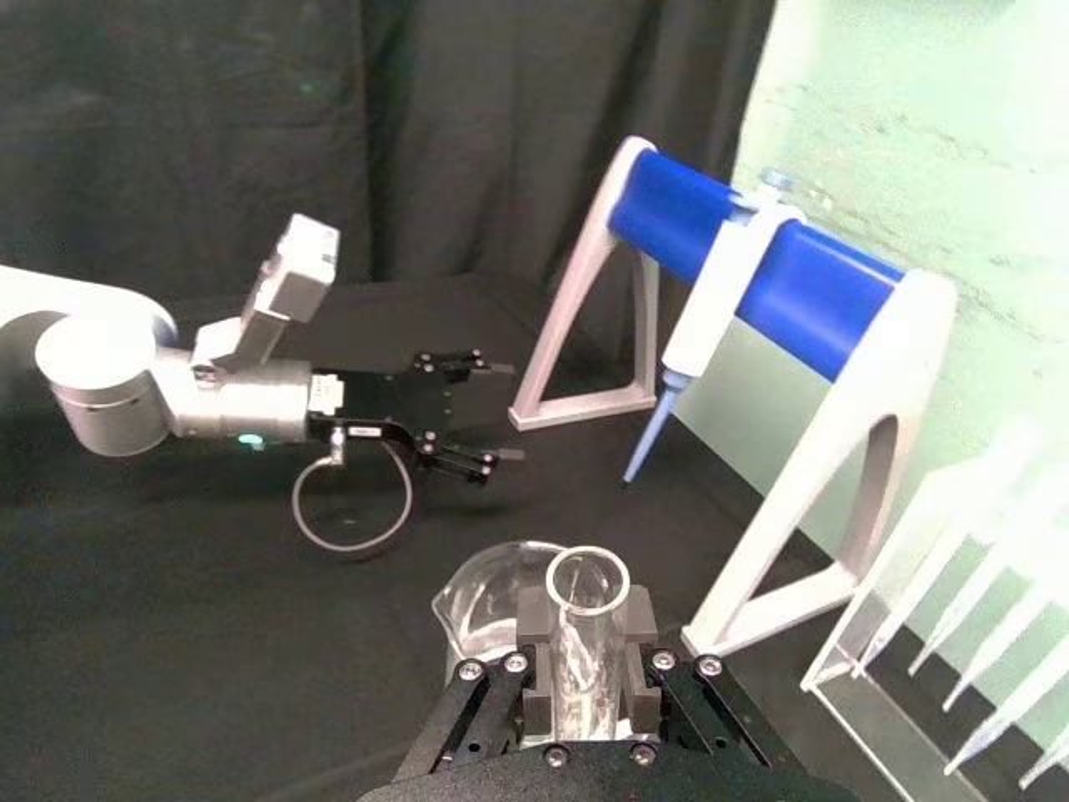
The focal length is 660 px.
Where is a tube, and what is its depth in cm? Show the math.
Location: (580, 675)
Opposite edges: (550, 643), (623, 643)
Size in the image = 623 - 550 = 73 px
Physical size ≈ 1.6 cm
Depth = focal length × physical size / size in the image = 660 × 1.6 / 73 = 14.5 cm
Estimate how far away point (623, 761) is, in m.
0.095
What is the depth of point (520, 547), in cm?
35.7
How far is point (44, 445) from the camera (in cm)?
53.8
